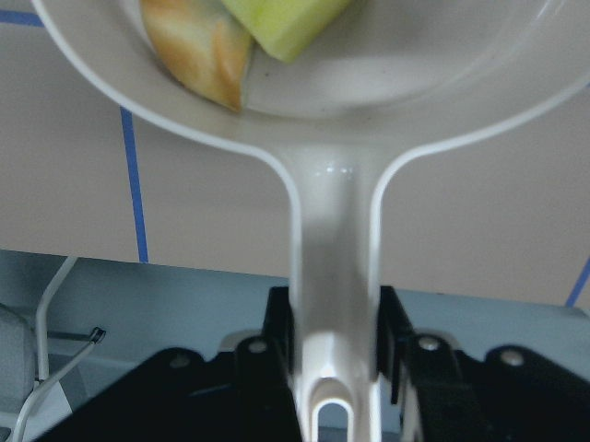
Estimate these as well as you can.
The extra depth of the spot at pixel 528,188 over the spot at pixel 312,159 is 23.6 cm.
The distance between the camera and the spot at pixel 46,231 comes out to 45.2 cm.
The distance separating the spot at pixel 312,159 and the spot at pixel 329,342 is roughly 6.5 cm.
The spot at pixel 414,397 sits 9.3 cm from the camera.
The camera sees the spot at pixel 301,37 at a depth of 17.7 cm.
